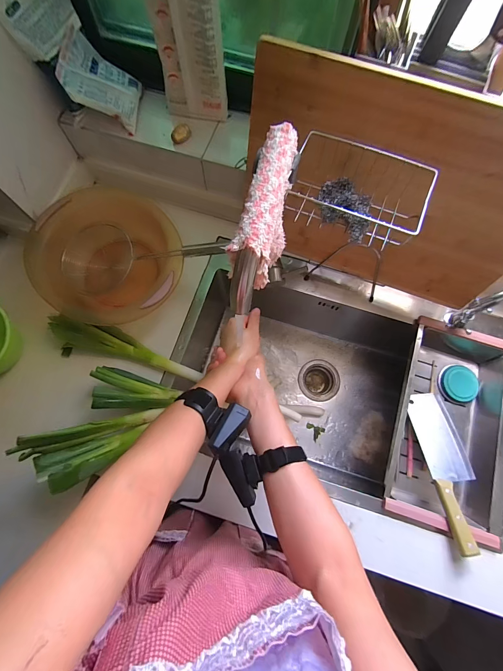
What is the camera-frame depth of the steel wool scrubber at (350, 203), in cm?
41.1
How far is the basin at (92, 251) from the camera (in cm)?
60.1
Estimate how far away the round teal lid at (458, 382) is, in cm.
64.6
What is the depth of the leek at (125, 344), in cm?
58.8
